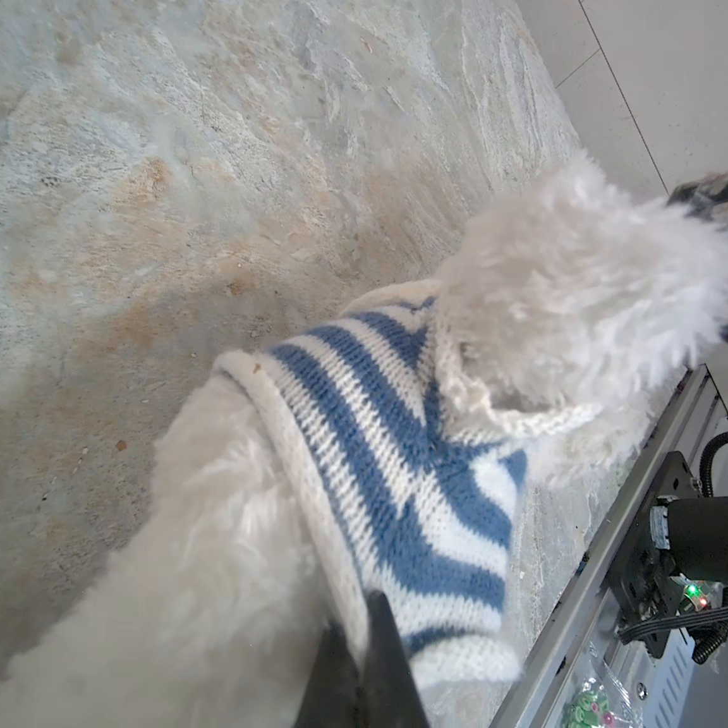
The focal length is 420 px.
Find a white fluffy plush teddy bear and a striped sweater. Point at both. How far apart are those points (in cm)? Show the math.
White fluffy plush teddy bear: pixel (352, 450), depth ~ 9.2 cm
Striped sweater: pixel (407, 492), depth ~ 9.7 cm
Gap across the image ~ 1.6 cm
Depth gap = 9.7 - 9.2 = 0.5 cm
Total distance = sqrt(gap across the image**2 + depth gap**2) = sqrt(1.6**2 + 0.5**2) = 1.7 cm
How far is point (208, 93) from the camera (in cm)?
23.5
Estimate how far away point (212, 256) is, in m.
0.211
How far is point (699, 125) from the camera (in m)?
0.509
